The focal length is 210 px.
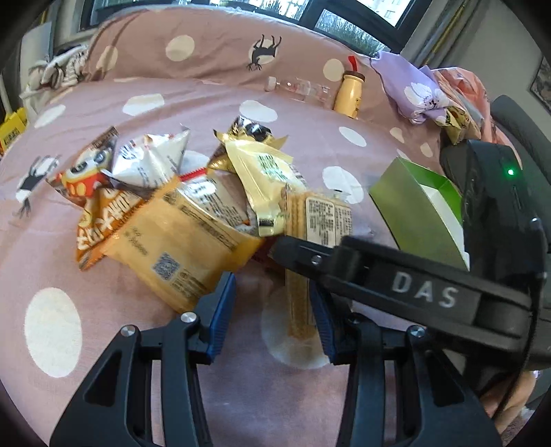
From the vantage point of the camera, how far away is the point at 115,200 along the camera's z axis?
0.12m

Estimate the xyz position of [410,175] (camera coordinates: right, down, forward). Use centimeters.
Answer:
(16.4, -6.1, 21.5)

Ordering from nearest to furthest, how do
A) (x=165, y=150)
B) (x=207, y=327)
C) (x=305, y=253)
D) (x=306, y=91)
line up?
(x=207, y=327)
(x=305, y=253)
(x=165, y=150)
(x=306, y=91)

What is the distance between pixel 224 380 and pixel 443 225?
246 mm

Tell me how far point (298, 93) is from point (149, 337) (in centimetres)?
53.6

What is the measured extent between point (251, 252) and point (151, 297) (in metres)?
0.08

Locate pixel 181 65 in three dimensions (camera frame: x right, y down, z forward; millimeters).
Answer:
(-222, -372, 351)

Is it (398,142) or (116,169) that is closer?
(116,169)

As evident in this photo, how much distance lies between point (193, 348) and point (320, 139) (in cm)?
34.5

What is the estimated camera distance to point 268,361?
0.401 feet

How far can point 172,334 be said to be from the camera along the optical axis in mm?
65

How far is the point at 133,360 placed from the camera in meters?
0.05

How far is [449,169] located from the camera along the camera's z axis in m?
0.64

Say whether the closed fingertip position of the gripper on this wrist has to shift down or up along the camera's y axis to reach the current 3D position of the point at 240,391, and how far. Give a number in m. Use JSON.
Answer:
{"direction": "down", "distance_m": 0.073}

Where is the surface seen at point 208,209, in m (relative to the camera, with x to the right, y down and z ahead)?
(-0.056, -0.013, 0.170)

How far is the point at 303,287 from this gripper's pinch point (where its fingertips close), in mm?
19

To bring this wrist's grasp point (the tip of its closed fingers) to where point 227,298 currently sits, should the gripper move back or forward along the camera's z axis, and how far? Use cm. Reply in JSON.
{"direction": "back", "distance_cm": 3.4}

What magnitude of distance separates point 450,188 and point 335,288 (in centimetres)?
40.9

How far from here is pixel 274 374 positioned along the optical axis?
0.12 metres

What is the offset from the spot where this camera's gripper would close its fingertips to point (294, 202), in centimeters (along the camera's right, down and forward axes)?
(1.3, -5.0, 1.1)

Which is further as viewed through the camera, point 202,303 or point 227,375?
point 227,375

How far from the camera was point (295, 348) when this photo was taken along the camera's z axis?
0.13 metres

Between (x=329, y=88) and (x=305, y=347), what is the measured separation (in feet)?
1.91

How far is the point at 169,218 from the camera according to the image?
12.2 cm

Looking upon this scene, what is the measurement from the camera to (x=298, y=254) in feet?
0.34

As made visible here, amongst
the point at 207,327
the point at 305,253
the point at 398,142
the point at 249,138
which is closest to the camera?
the point at 207,327
